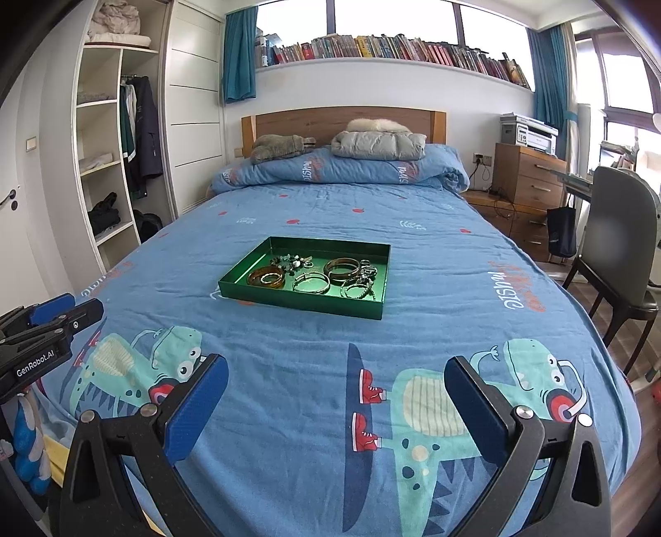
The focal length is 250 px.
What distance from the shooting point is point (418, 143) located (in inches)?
49.24

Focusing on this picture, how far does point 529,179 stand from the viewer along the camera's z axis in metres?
1.291

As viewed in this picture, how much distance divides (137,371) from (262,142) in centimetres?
153.3

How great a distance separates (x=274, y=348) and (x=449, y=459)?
0.273 m

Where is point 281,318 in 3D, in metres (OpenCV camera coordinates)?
(-0.089, 0.059, 0.402)

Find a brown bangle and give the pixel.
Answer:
(342, 265)

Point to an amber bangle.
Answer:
(267,276)

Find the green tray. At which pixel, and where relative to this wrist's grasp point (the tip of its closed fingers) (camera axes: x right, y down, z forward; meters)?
(298, 300), offset (-0.064, -0.007, 0.282)

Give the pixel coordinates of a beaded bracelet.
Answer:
[291,261]

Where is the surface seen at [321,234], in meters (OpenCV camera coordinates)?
(-0.044, -0.135, 0.720)

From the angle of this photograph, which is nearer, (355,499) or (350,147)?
(355,499)

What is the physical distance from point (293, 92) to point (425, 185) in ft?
4.133

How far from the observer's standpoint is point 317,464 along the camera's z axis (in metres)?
0.212

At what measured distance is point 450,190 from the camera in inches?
53.17

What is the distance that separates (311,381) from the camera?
301 millimetres

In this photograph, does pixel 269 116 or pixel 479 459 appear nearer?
pixel 479 459

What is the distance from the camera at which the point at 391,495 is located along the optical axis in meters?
0.181

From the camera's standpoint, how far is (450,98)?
1.423m

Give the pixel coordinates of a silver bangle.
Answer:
[311,283]

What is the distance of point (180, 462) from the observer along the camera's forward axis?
19.5 cm

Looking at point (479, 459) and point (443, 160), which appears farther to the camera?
point (443, 160)

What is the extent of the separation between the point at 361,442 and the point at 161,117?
6.055 feet
